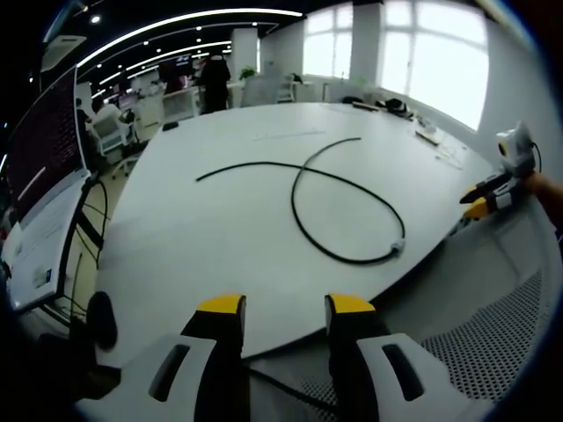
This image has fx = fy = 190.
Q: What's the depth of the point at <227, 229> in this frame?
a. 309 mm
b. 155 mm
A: a
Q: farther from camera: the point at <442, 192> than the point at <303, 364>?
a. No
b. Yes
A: b
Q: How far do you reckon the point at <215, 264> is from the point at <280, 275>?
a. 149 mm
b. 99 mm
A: b
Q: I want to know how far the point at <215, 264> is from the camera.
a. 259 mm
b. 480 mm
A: a
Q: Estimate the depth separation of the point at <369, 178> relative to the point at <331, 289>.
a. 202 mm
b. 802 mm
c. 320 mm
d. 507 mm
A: a
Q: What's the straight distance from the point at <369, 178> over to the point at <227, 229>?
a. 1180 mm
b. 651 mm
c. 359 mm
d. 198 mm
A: c
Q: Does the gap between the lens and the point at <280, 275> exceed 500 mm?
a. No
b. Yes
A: a
